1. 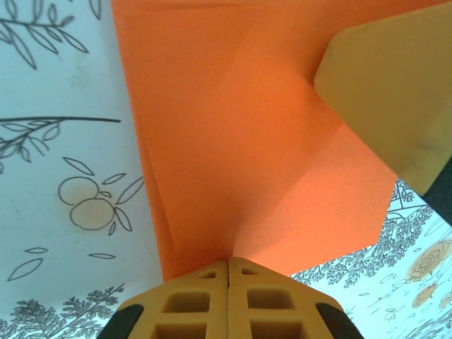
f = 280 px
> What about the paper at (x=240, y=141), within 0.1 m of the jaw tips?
yes
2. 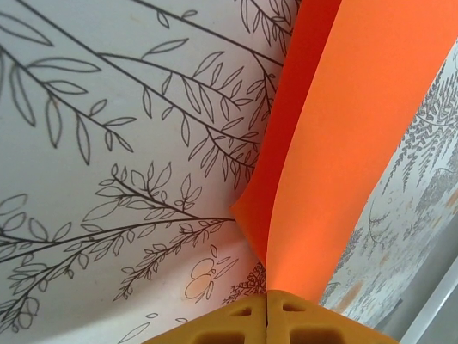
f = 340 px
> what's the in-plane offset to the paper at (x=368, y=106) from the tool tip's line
0.036 m right, 0.045 m up
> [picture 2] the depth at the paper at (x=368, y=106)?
0.119 m
